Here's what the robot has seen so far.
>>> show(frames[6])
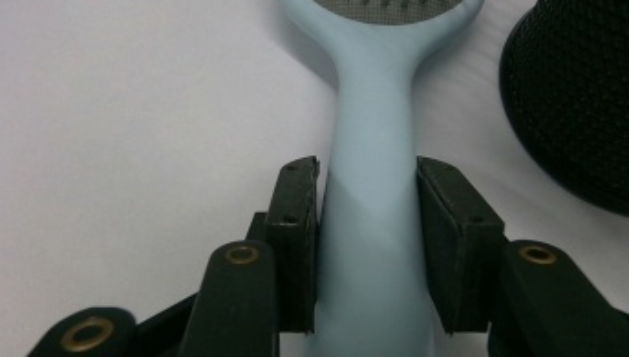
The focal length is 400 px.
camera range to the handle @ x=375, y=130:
8.7 centimeters.
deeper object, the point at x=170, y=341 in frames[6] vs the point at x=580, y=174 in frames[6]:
The point at x=580, y=174 in frames[6].
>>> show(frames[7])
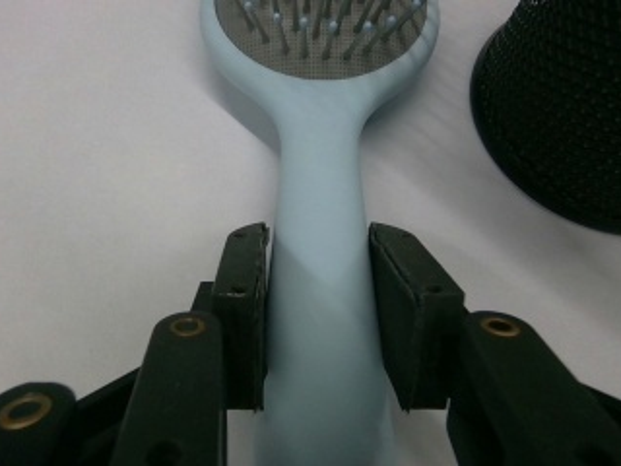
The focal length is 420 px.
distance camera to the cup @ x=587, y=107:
10.0 centimeters.
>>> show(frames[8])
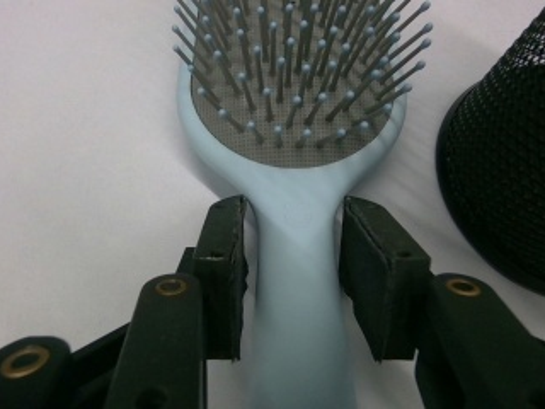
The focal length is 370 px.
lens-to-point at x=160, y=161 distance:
12.3 centimeters.
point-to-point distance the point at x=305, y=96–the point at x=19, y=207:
9.6 centimeters.
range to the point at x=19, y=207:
11.5 centimeters.
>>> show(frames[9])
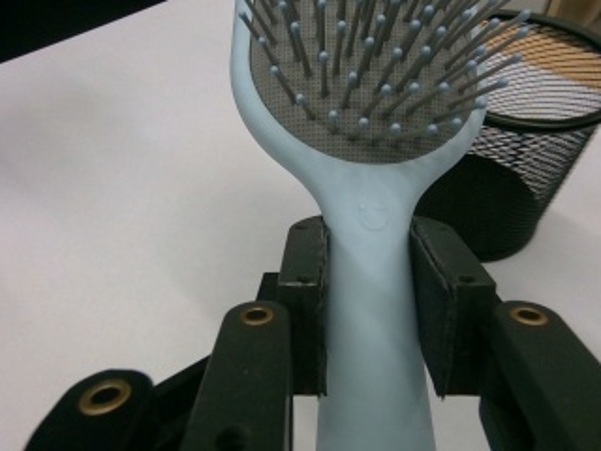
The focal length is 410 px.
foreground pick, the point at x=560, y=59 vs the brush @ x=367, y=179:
The brush @ x=367, y=179.
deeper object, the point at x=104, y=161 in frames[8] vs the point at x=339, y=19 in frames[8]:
The point at x=104, y=161 in frames[8].
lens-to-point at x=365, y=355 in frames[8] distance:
9.8 centimeters.
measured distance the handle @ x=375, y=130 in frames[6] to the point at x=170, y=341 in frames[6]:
5.6 centimeters.
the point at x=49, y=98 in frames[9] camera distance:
35.2 centimeters.
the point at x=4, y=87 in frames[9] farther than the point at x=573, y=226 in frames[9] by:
13.8 centimeters.
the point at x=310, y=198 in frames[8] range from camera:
9.0 centimeters.
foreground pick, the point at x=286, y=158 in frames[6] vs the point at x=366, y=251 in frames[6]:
The point at x=366, y=251 in frames[6].
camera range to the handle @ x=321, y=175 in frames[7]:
9.0 centimeters.
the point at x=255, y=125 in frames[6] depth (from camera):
12.5 centimeters.
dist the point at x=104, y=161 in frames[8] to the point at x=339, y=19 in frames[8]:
8.5 centimeters.
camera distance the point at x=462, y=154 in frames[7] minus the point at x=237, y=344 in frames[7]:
6.1 centimeters.
